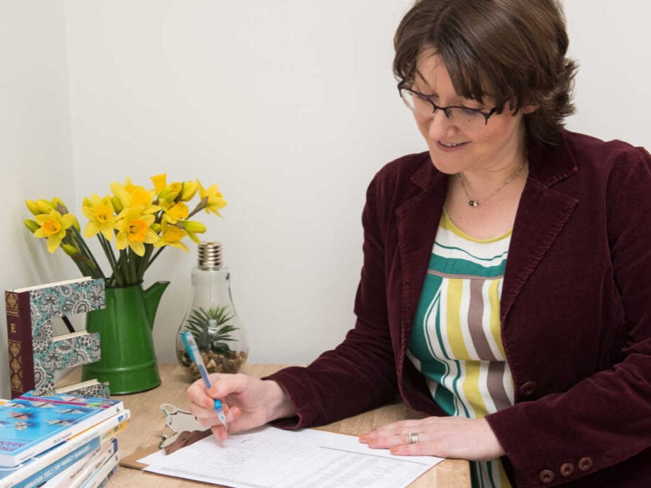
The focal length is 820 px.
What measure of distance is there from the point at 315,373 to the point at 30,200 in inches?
26.4

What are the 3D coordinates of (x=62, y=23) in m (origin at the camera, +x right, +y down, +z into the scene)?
(-0.58, -0.48, 1.79)

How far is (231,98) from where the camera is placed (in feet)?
5.89

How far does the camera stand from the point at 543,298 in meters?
1.32

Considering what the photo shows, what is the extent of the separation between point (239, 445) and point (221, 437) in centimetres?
3

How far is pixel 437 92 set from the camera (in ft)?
4.20

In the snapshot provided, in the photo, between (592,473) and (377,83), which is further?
(377,83)

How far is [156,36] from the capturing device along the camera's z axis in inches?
70.6

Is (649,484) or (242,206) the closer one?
(649,484)

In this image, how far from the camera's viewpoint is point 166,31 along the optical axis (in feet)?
5.87

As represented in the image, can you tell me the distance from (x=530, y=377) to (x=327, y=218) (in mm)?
633

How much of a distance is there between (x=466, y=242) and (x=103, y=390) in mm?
721

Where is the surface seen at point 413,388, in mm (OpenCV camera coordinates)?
(161, 265, 1497)

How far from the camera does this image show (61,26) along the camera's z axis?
70.4 inches

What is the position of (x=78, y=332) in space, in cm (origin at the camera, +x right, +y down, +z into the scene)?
(-45, 16, 150)

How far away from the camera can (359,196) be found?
5.90 feet

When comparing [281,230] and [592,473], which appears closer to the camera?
[592,473]

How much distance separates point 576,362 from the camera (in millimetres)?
1341

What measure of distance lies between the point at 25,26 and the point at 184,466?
0.93 m

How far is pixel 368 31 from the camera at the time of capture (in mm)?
1739

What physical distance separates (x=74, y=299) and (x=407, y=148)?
2.50 feet
